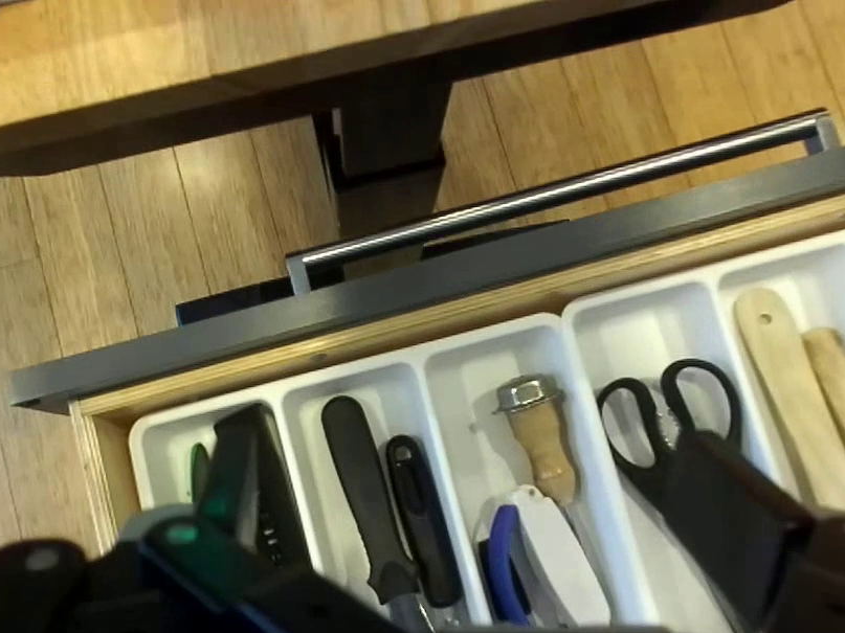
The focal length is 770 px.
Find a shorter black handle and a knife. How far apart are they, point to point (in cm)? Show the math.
Shorter black handle: at (405, 456), depth ≈ 50.5 cm
Knife: at (349, 437), depth ≈ 50.6 cm
Gap in the image plane ≈ 3.9 cm
Depth gap = 50.6 − 50.5 = 0.1 cm
Straight-line distance = √(gap in the image plane² + depth gap²) = √(3.9² + 0.1²) = 3.9 cm
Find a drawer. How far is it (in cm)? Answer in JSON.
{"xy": [651, 294], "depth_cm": 48.2}
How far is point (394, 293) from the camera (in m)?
0.422
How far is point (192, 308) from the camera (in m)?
1.211
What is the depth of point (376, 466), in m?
0.499
